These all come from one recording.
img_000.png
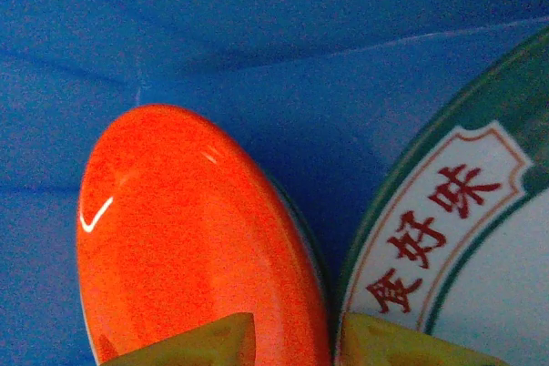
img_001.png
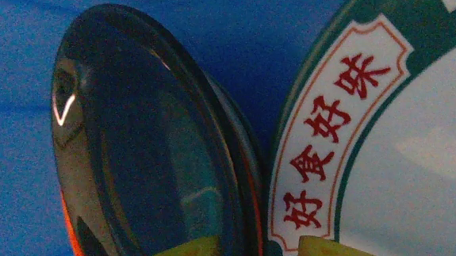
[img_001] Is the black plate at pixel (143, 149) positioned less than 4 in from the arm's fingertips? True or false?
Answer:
True
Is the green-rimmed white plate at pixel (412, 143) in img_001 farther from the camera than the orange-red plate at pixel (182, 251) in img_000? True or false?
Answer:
False
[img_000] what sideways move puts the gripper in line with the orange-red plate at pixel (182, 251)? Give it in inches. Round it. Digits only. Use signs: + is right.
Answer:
-2
